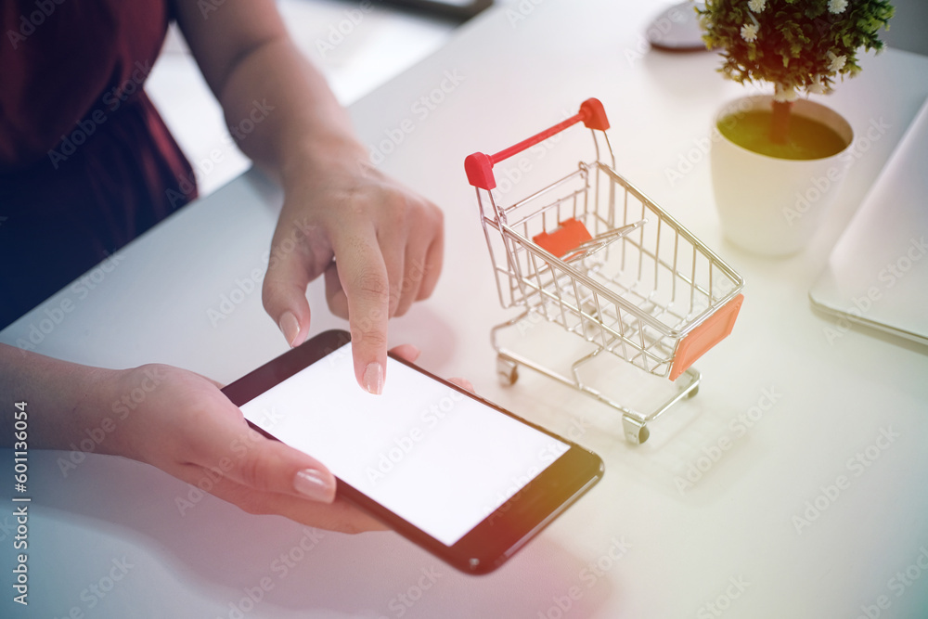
The real-world width of the white flower pot near column 775, row 185 is close to 7.8 cm.
The real-world width of the smartphone near column 420, row 450 is close to 6.2 cm.
The Euclidean distance from the white flower pot near column 775, row 185 to the smartphone near column 420, row 450 measures 21.2 cm.
Comparing how far the smartphone near column 420, row 450 and the white flower pot near column 775, row 185 are from the camera, the nearer is the smartphone.
Physically, the smartphone near column 420, row 450 is about 14.1 cm in length.
